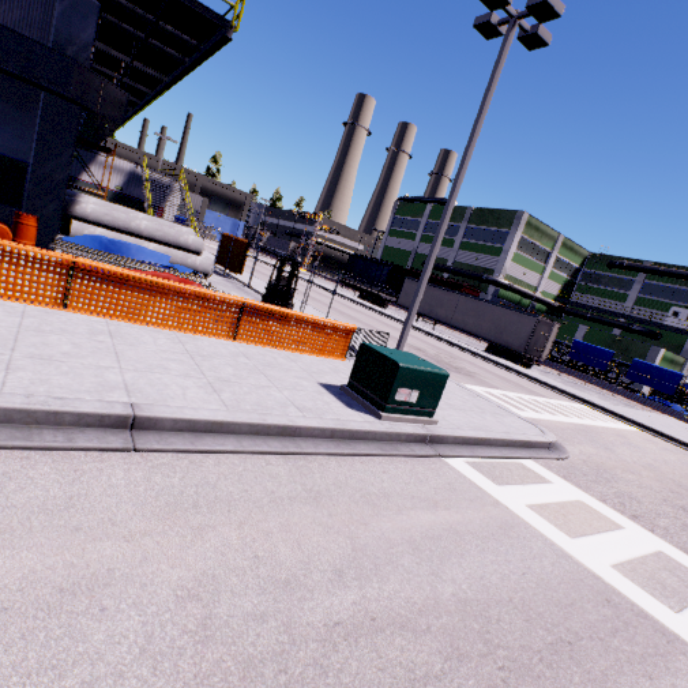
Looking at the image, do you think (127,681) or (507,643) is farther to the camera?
(507,643)

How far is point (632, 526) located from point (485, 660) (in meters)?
5.56

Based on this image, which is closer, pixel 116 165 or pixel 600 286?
pixel 116 165

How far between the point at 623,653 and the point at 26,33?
18927mm

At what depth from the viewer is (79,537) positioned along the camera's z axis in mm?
3469

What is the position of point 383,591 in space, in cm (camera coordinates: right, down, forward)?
(37, 227, 386)

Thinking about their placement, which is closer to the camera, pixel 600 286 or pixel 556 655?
pixel 556 655

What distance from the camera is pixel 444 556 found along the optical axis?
4706 mm

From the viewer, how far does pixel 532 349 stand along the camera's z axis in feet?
95.9

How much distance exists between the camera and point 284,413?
22.1ft

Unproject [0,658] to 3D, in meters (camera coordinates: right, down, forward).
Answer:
(-1.92, 1.77, 2.44)

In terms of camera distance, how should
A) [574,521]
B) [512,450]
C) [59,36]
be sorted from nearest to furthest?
[574,521]
[512,450]
[59,36]

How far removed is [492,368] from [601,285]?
42.7 m

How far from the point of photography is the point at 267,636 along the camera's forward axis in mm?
3059

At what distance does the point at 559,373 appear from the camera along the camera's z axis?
33.2m

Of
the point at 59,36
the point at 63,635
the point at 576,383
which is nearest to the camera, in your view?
the point at 63,635

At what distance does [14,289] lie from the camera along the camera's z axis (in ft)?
26.1

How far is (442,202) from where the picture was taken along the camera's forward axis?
205 feet

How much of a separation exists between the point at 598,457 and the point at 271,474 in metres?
10.2

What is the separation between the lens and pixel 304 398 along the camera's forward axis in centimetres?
775

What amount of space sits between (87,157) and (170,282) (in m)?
32.3

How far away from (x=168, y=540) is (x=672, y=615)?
5781mm

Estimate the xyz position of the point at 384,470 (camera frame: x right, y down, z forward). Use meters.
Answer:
(0.63, 1.92, 6.45)
